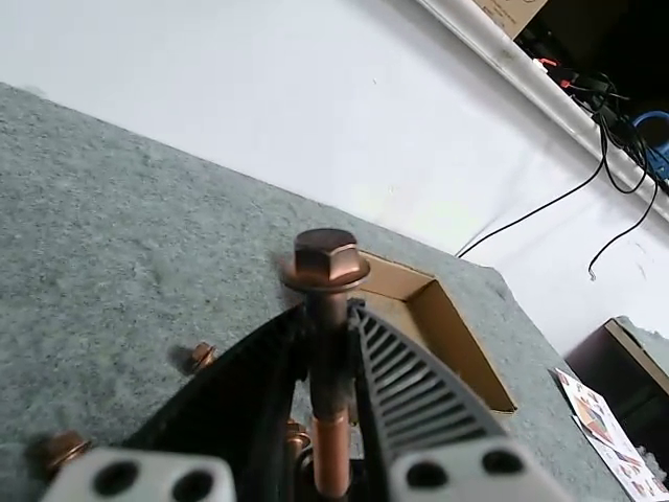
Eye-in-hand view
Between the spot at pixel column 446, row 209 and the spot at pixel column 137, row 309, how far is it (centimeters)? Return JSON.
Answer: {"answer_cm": 51.2}
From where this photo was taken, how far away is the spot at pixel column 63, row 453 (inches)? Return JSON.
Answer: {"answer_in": 7.2}
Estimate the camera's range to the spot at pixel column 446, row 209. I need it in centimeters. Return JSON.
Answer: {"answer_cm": 69.0}
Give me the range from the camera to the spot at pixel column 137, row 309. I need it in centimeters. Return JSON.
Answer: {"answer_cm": 27.1}
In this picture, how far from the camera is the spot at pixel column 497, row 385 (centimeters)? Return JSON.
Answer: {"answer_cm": 39.7}
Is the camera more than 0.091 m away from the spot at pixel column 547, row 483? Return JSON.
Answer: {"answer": false}
